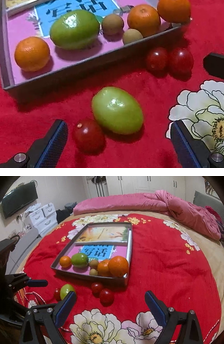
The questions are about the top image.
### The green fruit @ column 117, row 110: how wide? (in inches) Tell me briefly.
The green fruit @ column 117, row 110 is approximately 2.0 inches in width.

